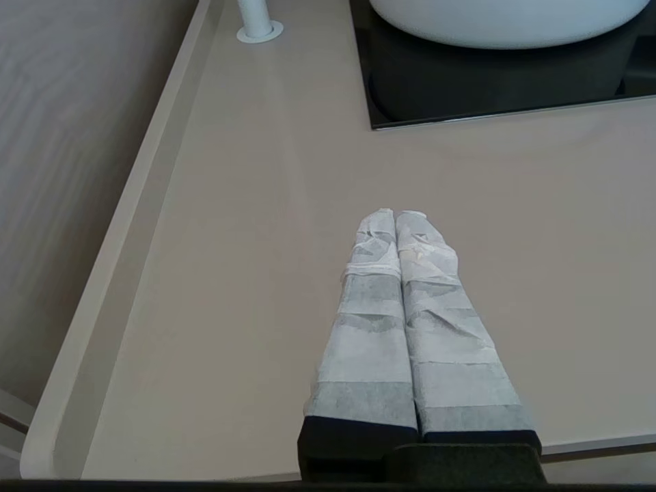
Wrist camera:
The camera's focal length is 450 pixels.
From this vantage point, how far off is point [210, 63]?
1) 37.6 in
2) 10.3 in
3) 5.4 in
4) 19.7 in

4) 19.7 in

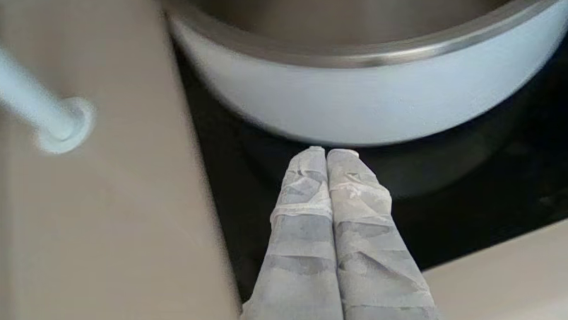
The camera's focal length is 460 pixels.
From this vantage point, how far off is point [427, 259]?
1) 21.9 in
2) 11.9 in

2) 11.9 in

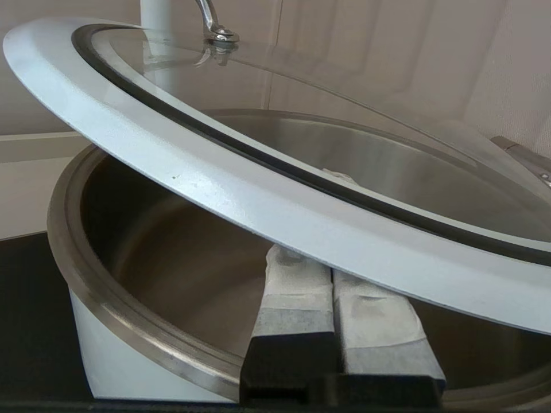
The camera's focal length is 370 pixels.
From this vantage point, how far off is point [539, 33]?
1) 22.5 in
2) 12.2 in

2) 12.2 in

